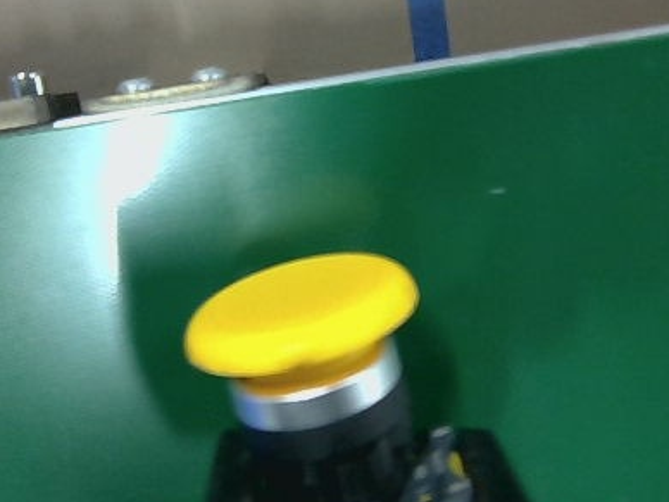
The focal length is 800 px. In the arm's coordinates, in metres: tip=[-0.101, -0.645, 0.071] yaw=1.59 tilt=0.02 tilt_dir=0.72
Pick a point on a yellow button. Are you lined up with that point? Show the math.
Yellow button: pixel (304, 316)
Spot straight below the gripper: (368, 476)
Offset right in the picture ~ -0.012 m
Offset up in the picture ~ 0.038 m
Picture right, in the arm's axes = (cos(yaw), sin(yaw)) = (cos(1.59), sin(1.59)) = (-0.019, 1.000)
Picture up, in the arm's axes = (-sin(yaw), cos(yaw)) = (-1.000, -0.019)
Move = offset right * picture right + offset up * picture up = -0.012 * (-0.019, 1.000) + 0.038 * (-1.000, -0.019) = (-0.038, -0.013) m
Target = tip + move = (-0.101, -0.645) + (-0.038, -0.013) = (-0.139, -0.658) m
Length of the move = sqrt((-0.038)**2 + (-0.013)**2) = 0.040 m
Lined up (within 0.02 m)? 0.040 >= 0.02, so no
